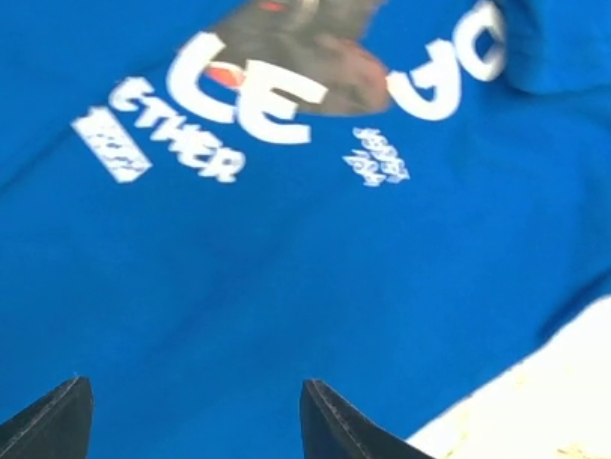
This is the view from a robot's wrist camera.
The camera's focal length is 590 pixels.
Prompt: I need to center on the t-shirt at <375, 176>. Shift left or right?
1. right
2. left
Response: 1

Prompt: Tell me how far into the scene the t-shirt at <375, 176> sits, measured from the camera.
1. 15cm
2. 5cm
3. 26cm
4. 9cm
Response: 3

